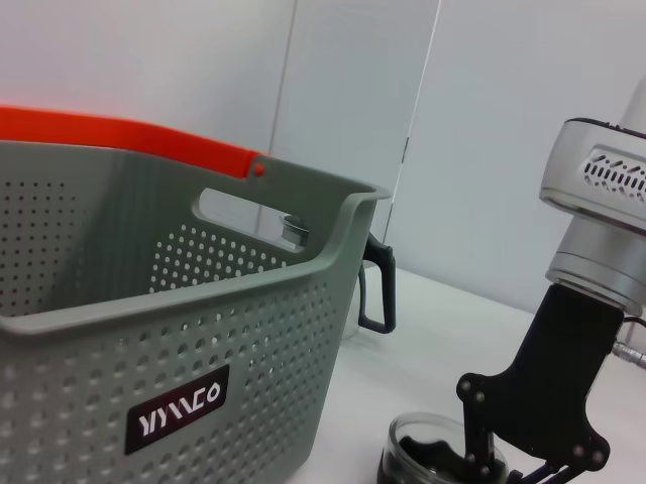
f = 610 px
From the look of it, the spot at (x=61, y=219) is 47.4 cm from the camera.
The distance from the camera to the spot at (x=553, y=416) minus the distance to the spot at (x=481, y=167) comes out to -58.9 cm.
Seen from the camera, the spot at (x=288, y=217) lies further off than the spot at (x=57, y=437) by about 43.5 cm.
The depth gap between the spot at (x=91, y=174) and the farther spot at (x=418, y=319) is 30.1 cm.
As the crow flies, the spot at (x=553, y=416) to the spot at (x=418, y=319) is 43.2 cm.
